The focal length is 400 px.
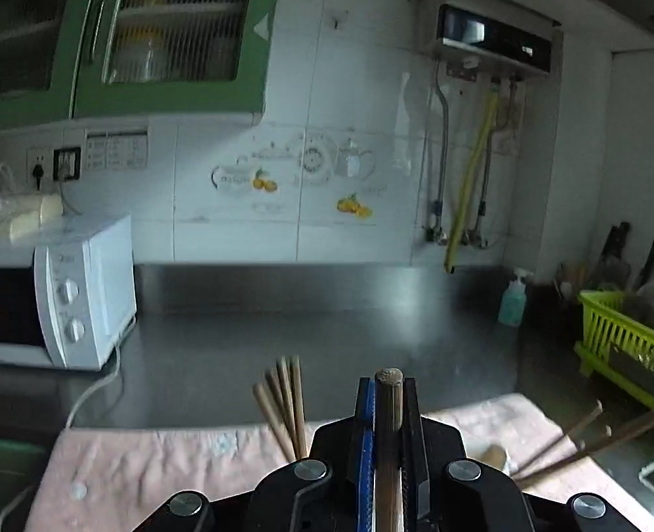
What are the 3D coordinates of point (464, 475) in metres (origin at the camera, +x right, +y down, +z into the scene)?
(0.027, 0.044, 0.073)

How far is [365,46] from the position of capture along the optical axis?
3.171 feet

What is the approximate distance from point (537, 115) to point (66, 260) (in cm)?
123.7

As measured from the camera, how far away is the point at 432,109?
1047mm

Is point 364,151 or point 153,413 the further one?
point 364,151

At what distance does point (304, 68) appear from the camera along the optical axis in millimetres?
958

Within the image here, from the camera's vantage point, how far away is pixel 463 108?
105.8 cm

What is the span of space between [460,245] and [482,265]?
0.106m

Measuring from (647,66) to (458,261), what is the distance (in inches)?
34.44

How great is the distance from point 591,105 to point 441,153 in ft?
1.661

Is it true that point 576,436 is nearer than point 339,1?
Yes

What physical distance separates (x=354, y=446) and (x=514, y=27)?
3.569 feet

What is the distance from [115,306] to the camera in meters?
0.786

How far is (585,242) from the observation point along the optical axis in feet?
3.548

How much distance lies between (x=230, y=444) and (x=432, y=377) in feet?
1.396

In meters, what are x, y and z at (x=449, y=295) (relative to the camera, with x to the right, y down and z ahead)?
(0.370, 0.090, 1.192)

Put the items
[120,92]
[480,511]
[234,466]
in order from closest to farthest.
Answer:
[480,511], [234,466], [120,92]

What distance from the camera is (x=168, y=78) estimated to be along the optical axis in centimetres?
74.7

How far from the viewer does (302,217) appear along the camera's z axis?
1068mm

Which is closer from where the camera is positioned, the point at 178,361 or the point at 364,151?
the point at 178,361

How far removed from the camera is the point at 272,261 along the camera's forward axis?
1080 millimetres

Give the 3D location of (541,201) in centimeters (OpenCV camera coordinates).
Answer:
(61.1, -19.5, 104.1)

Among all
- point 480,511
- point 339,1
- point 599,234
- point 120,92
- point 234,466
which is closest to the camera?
point 480,511
